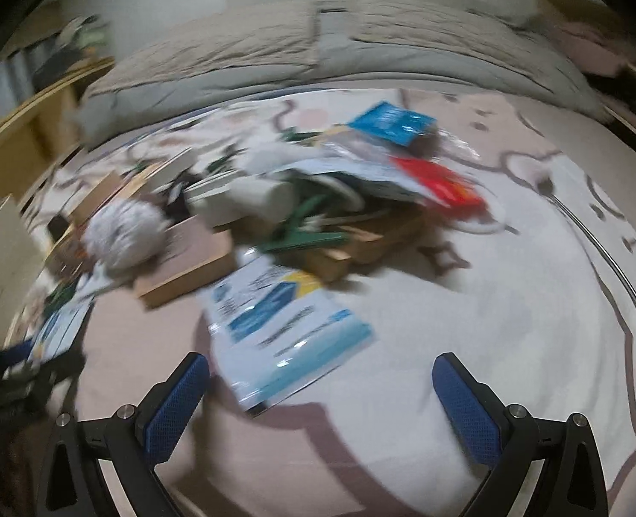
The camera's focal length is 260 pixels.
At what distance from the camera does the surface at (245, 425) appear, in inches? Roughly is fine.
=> Approximately 4 in
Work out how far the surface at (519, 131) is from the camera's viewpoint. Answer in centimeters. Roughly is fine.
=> Approximately 27 cm
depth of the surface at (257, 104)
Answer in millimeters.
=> Approximately 325 mm
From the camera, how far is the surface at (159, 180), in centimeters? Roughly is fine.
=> Approximately 23 cm
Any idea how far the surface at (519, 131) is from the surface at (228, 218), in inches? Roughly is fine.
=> Approximately 16 in
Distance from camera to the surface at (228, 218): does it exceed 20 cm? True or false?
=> False
